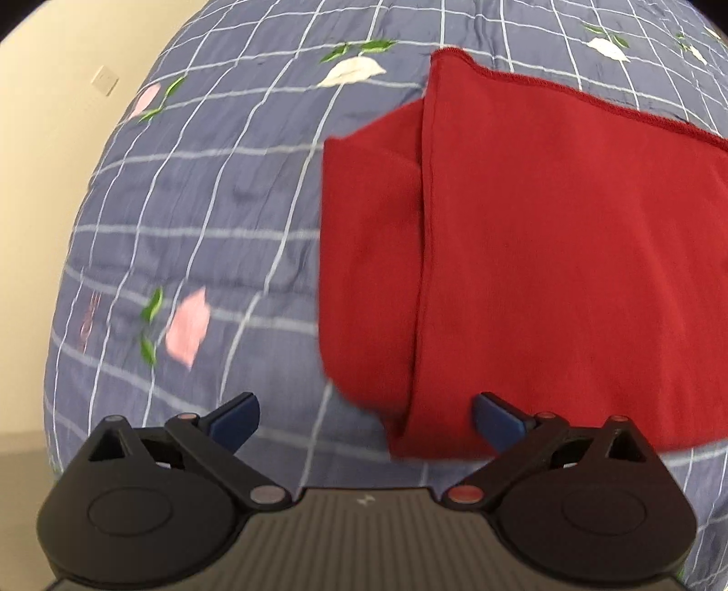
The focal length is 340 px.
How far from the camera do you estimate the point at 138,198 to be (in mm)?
228

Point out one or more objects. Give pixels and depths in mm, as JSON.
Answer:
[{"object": "red garment", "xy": [546, 255], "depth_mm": 163}]

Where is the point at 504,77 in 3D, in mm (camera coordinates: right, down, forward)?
(101, -177, 187)

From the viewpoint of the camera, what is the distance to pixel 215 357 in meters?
0.20

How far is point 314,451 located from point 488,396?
106 mm

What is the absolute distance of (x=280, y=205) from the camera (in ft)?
0.70

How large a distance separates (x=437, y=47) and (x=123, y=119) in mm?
351

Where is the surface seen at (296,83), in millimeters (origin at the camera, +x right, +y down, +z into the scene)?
(-59, -194, 228)

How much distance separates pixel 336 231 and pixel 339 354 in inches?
2.56

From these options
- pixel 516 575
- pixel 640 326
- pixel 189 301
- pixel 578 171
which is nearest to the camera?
pixel 516 575

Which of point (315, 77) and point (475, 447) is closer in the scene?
point (475, 447)

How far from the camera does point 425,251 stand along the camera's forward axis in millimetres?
167

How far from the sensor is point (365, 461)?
180mm

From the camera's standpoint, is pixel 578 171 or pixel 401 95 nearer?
pixel 578 171

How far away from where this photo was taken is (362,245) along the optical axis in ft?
0.56

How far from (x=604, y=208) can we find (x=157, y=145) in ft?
1.18

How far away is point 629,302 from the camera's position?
15.2cm

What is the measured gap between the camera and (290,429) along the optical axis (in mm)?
187
